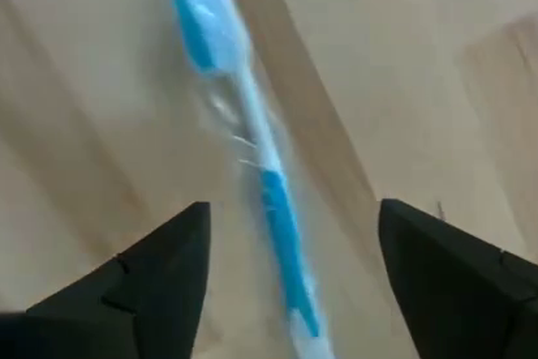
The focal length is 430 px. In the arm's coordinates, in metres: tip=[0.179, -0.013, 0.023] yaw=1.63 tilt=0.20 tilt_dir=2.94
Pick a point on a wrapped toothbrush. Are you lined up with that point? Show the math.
Wrapped toothbrush: at (254, 180)
Going straight down, the gripper lands at: (289, 186)
Gap right in the picture ≈ -0.012 m
Gap up in the picture ≈ 0.002 m
Picture right, in the arm's axes = (cos(yaw), sin(yaw)) = (cos(1.63), sin(1.63)) = (-0.059, 0.998)
Picture up, in the arm's axes = (-sin(yaw), cos(yaw)) = (-0.998, -0.059)
Move = gap right * picture right + gap up * picture up = -0.012 * (-0.059, 0.998) + 0.002 * (-0.998, -0.059) = (-0.001, -0.012) m
Goal = tip + move = (0.179, -0.013) + (-0.001, -0.012) = (0.178, -0.025) m
Length of the move = sqrt((-0.001)^2 + (-0.012)^2) = 0.012 m
Lined up (within 0.02 m)? 0.012 < 0.02, so yes
